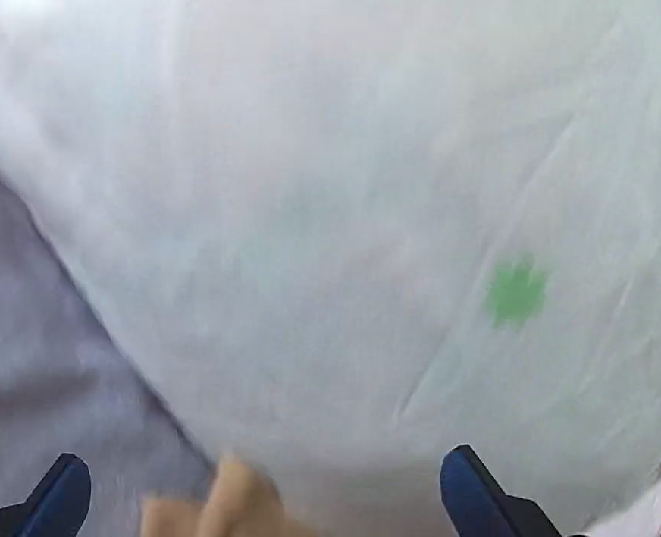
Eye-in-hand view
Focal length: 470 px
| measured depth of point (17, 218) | 12.1 centimeters |
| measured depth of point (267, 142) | 14.0 centimeters |
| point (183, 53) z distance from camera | 12.9 centimeters |
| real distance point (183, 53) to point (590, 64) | 14.3 centimeters |
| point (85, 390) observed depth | 12.5 centimeters |
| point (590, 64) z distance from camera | 14.3 centimeters |
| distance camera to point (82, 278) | 14.5 centimeters |
